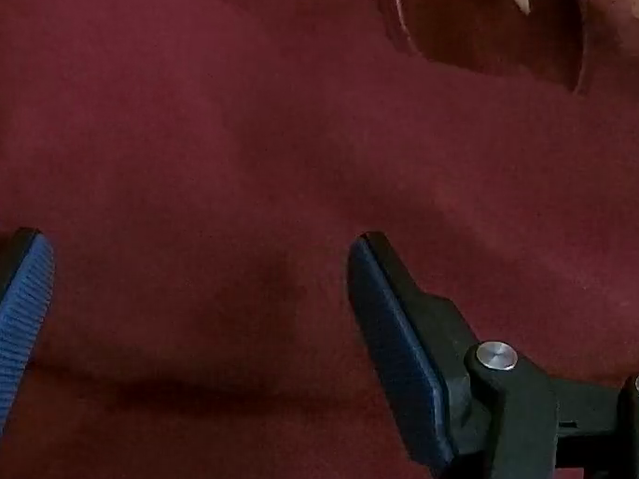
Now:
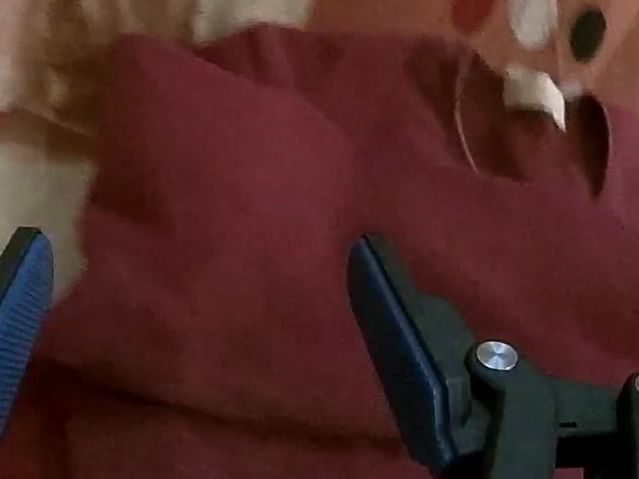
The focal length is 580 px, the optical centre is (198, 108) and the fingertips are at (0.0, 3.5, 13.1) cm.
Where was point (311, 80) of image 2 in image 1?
out of view
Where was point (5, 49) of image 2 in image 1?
out of view
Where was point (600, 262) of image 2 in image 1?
[581, 168]
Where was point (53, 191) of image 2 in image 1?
out of view
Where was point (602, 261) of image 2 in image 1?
[584, 167]
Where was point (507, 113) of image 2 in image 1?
out of view
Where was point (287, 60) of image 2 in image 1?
out of view
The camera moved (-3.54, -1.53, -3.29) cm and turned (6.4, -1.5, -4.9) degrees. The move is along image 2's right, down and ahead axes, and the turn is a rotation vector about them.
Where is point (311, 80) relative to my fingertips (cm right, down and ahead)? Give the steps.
Match in image 1: out of view, so can't triangulate
Depth ≈ 25.7 cm
Right of the camera = (x − centre x) × depth ÷ focal length = (311 − 198) × 25.7 ÷ 580 = 5.0 cm
Down from the camera = (y − centre y) × depth ÷ focal length = (80 − 108) × 25.7 ÷ 580 = -1.2 cm
Offset = (right, down, depth) − fingertips = (5.0, -1.2, 25.7) − (0.0, 3.5, 13.1) = (5.0, -4.7, 12.6) cm
Between the fingers? no
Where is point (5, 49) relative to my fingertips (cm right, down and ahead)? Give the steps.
Match in image 1: out of view, so can't triangulate
Depth ≈ 25.8 cm
Right of the camera ≈ -9.0 cm
Down from the camera ≈ -2.7 cm
Offset = (right, down, depth) − fingertips = (-9.0, -2.7, 25.8) − (0.0, 3.5, 13.1) = (-9.0, -6.2, 12.7) cm
Between the fingers? no
